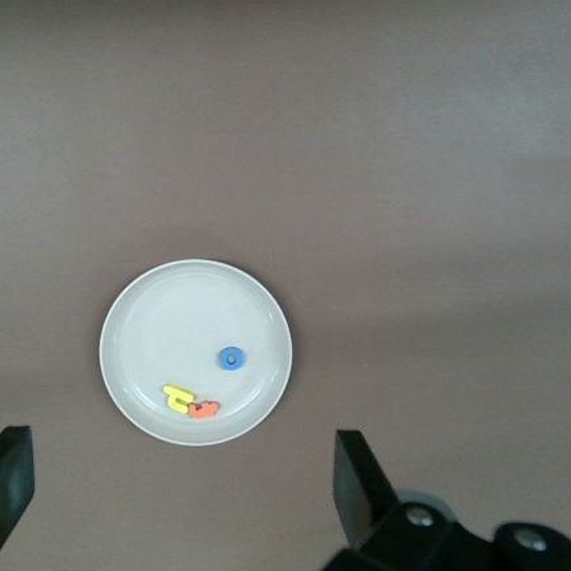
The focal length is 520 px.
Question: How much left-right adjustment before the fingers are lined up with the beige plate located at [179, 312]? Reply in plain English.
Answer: For the beige plate located at [179, 312]: 0.030m left.

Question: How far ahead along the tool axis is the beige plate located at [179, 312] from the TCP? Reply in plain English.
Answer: 0.375m more.

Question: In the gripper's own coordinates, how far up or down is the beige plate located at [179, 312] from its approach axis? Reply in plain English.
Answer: Move the gripper 0.045m down.

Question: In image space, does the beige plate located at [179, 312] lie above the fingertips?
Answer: Yes.

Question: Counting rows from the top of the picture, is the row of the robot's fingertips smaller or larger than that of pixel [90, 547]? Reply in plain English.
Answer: The row number is smaller for the robot's fingertips.

